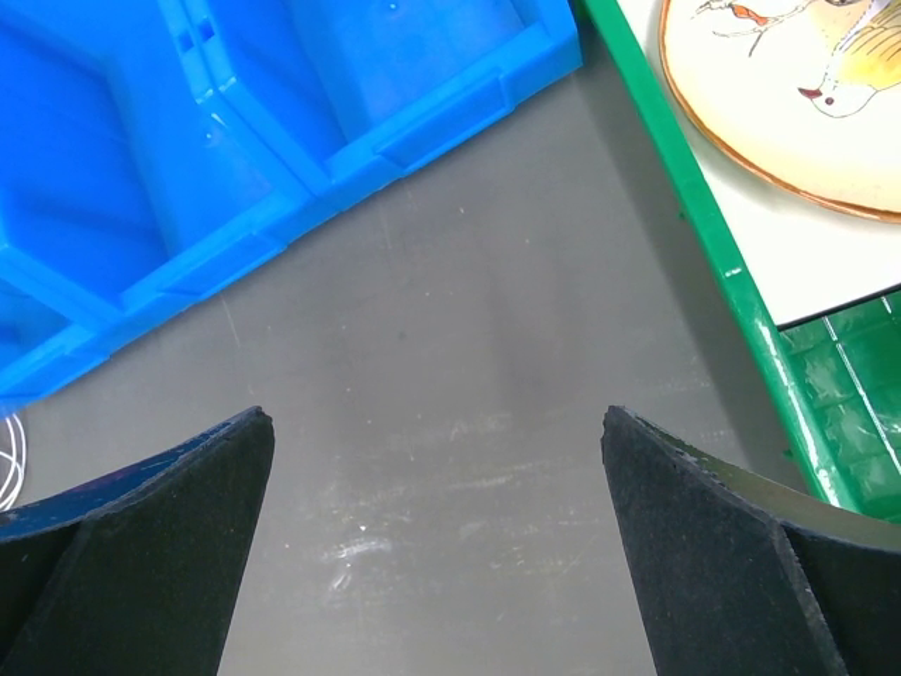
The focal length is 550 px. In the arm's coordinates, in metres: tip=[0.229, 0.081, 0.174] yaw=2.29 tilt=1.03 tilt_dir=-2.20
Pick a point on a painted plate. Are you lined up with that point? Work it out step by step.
Painted plate: at (789, 85)
Spot straight below the gripper: (539, 412)
Gap right in the picture ~ 0.123 m
Gap up in the picture ~ 0.151 m
Picture right, in the arm's axes = (cos(yaw), sin(yaw)) = (cos(2.29), sin(2.29)) = (-0.659, 0.752)
Picture up, in the arm's axes = (-sin(yaw), cos(yaw)) = (-0.752, -0.659)
Move = gap right * picture right + gap up * picture up = 0.123 * (-0.659, 0.752) + 0.151 * (-0.752, -0.659) = (-0.195, -0.007) m
Goal = tip + move = (0.229, 0.081) + (-0.195, -0.007) = (0.034, 0.074) m
Length of the move = sqrt((-0.195)**2 + (-0.007)**2) = 0.195 m
Lined up (within 0.02 m)? 0.195 >= 0.02, so no
